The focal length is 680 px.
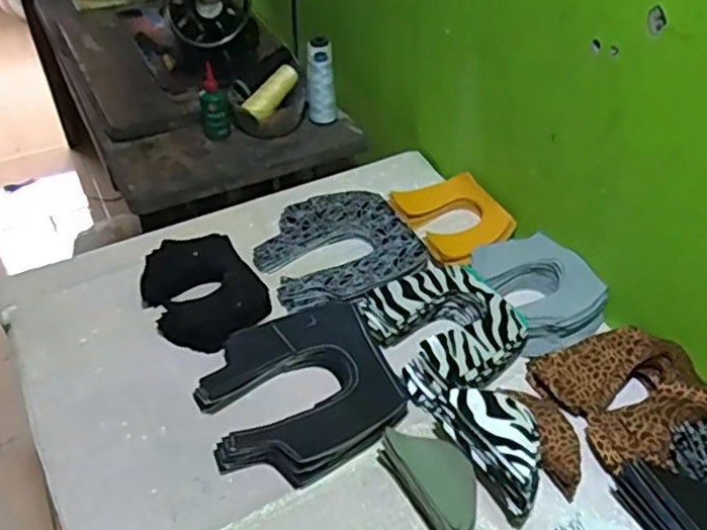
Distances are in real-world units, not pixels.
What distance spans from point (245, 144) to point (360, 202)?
0.888ft

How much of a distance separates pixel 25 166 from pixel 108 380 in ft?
6.258

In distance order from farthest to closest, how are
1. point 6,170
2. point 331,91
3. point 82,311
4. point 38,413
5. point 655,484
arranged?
point 6,170, point 331,91, point 82,311, point 38,413, point 655,484

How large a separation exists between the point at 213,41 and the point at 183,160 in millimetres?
208

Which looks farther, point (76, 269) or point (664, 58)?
point (76, 269)

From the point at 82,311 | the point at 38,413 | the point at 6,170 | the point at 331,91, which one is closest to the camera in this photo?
the point at 38,413

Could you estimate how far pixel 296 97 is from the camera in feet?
3.517

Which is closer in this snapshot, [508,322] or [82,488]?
[82,488]

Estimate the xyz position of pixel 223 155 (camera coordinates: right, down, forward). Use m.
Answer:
(-0.200, -0.168, 1.044)

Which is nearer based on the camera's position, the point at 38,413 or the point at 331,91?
the point at 38,413

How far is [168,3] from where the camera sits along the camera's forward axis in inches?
40.42

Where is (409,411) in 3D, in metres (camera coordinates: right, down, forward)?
(0.056, 0.148, 0.686)

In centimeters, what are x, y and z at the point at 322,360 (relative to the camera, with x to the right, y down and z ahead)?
(-3.3, 10.1, 71.9)

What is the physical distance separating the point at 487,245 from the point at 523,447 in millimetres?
308

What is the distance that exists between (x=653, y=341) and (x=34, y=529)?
121.5cm

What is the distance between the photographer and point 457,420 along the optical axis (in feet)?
2.052

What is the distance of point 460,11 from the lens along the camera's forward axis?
2.789 ft

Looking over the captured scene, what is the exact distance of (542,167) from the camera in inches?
31.14

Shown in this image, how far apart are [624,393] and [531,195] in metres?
0.261

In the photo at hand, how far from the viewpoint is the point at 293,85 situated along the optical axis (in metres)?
1.067

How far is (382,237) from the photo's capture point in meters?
0.853

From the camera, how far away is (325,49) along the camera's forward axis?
3.470 ft

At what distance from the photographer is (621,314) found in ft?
2.497
